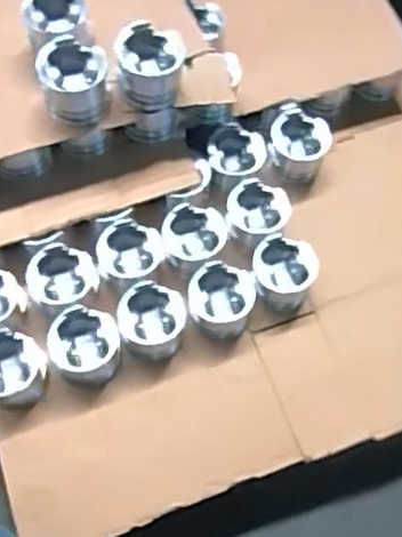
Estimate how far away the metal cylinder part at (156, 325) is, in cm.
120.3
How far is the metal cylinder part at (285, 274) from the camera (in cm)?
125.6
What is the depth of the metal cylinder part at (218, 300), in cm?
122.9
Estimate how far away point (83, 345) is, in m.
1.127
